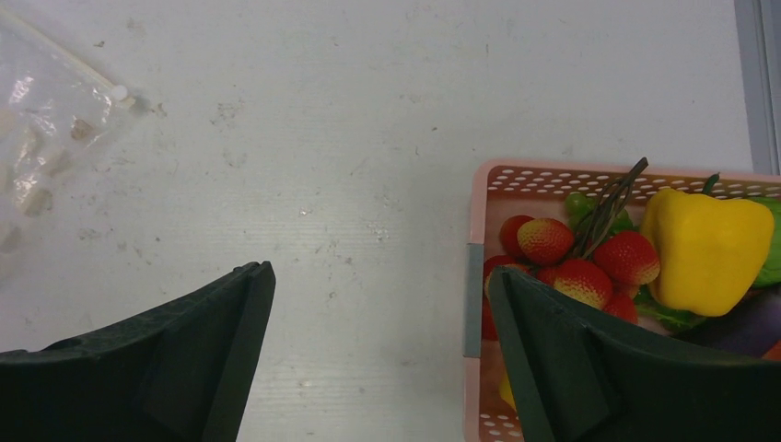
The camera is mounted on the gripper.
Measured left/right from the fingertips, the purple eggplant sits 27.3 centimetres to the right.
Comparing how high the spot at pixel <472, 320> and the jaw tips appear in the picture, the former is lower.
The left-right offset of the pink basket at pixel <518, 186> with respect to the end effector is 11.7 centimetres to the right.
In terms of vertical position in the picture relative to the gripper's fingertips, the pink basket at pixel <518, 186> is further up.
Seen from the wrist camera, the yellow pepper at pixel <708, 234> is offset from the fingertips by 21.6 centimetres to the right.
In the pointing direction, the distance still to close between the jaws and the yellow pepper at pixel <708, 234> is 7.9 centimetres.
